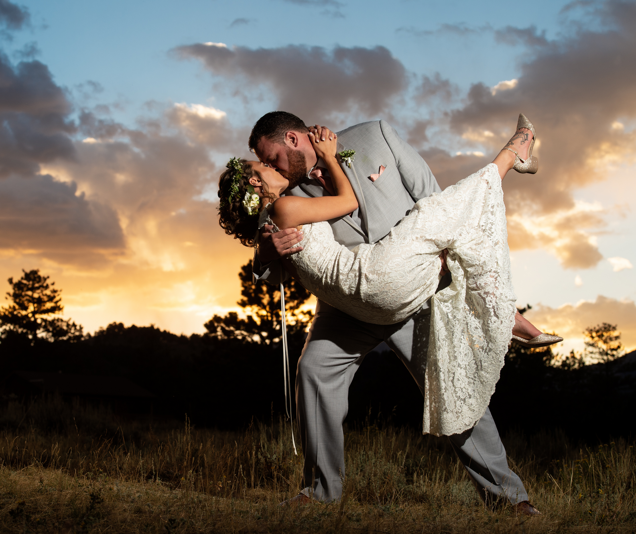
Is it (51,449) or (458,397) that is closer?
(458,397)

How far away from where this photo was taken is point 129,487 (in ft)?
13.0

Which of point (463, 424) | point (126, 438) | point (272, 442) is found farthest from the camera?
point (126, 438)

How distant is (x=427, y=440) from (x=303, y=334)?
25278 mm

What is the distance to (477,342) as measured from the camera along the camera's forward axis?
3.21 meters

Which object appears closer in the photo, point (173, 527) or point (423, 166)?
point (173, 527)

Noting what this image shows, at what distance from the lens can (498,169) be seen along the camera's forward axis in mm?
3328

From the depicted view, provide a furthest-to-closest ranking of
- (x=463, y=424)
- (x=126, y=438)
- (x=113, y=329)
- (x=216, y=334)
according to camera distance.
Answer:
(x=113, y=329) → (x=216, y=334) → (x=126, y=438) → (x=463, y=424)

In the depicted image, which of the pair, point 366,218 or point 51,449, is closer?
point 366,218

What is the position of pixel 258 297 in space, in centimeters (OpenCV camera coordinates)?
(-403, 207, 3647)

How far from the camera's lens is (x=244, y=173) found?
11.6 feet

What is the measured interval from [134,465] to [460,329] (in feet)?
12.1

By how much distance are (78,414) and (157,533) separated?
10531mm

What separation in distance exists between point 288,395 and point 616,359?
1203 inches

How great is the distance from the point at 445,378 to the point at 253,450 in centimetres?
280

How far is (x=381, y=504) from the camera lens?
13.1ft

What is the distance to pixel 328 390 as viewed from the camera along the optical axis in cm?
341

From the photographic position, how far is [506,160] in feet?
11.1

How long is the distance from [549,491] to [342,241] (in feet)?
10.1

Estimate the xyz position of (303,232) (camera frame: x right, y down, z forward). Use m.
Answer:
(-0.08, -0.20, 3.15)

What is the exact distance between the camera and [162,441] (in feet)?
25.3

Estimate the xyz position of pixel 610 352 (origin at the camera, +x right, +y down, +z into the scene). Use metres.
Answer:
(20.34, 5.96, 37.62)

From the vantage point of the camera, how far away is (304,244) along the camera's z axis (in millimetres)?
3131
